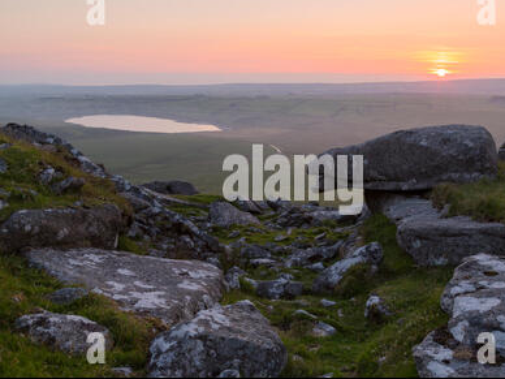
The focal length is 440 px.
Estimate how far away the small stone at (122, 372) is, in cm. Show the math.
Opposite edges: (112, 371), (132, 371)
Physical span ≈ 37.9 cm
Span in pixels = 132 - 112 = 20 px
Distance from the camera = focal length · physical span / span in pixels = 440 · 37.9 / 20 = 833.8 cm
